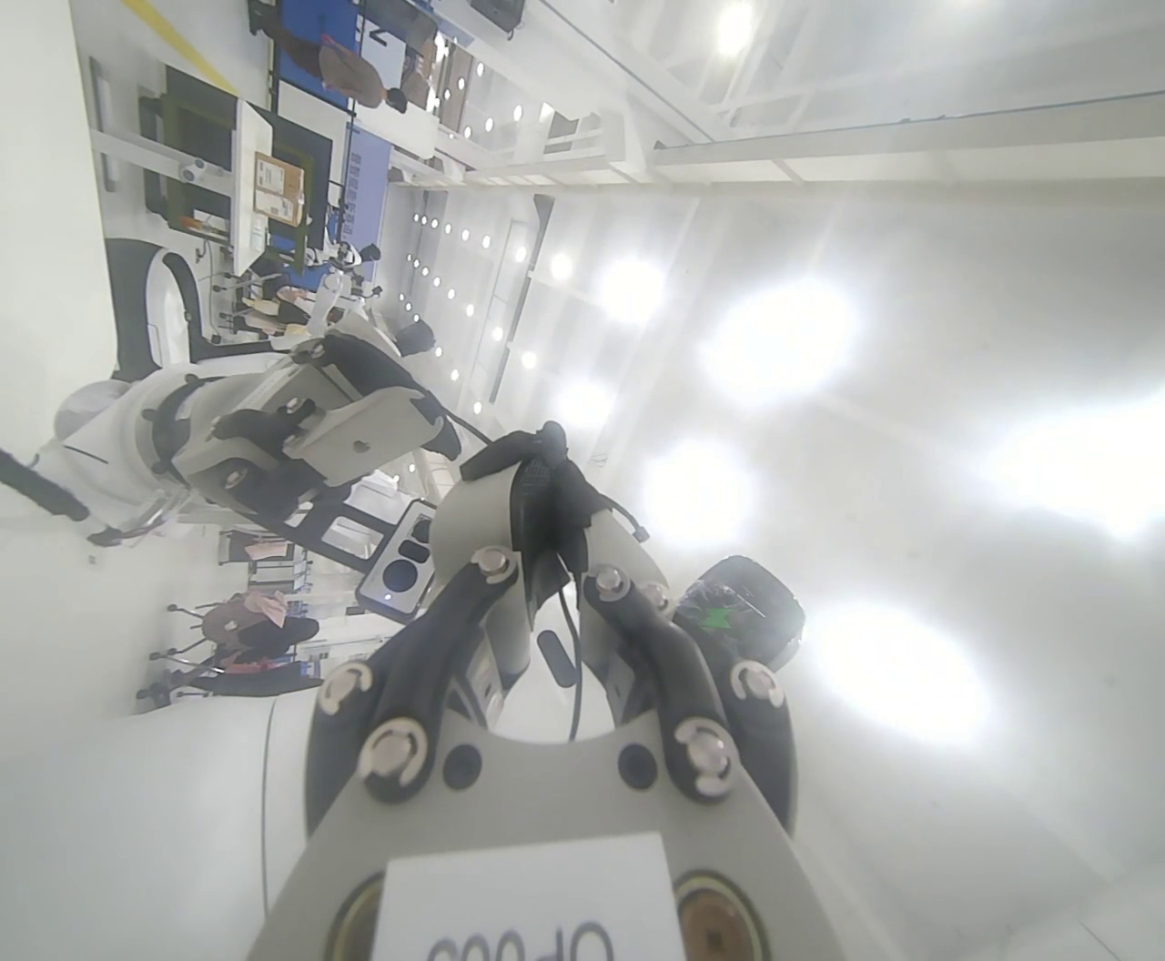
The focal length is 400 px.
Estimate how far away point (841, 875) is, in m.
2.137
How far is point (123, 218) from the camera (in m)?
2.033
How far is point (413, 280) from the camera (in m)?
6.777
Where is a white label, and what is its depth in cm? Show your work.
Position in the image: (524, 897)
Opposite edges: (380, 896), (673, 896)
Apparent size = 673 - 380 = 293 px
Physical size ≈ 3.5 cm
Distance from the camera = focal length * physical size / apparent size = 400 * 3.5 / 293 = 4.8 cm
